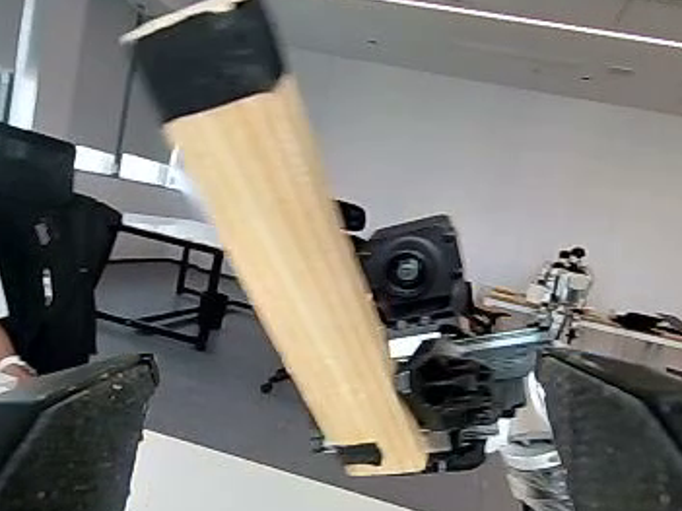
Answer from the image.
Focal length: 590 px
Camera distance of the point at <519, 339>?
roughly 0.195 meters

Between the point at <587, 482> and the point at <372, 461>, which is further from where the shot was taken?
the point at <372, 461>

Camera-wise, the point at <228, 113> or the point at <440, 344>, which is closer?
the point at <228, 113>

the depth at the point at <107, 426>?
roughly 0.078 meters

